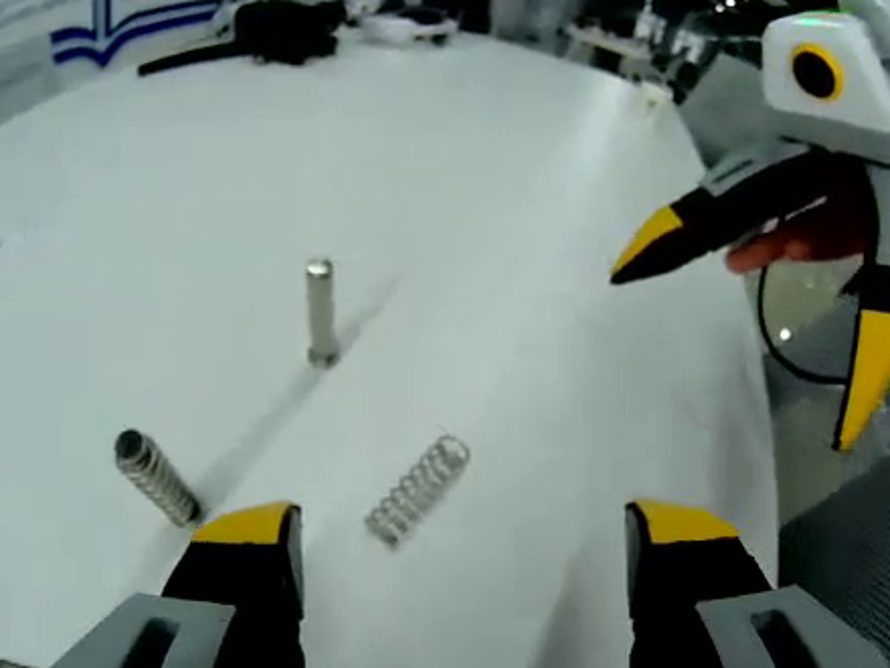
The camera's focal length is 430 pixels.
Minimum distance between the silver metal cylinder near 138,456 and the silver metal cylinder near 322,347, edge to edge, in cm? 9
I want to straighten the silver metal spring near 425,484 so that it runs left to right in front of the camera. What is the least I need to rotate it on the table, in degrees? 56
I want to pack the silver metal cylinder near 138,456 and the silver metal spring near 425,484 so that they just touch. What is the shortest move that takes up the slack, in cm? 7
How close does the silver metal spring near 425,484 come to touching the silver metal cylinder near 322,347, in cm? 6
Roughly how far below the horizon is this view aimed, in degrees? 46
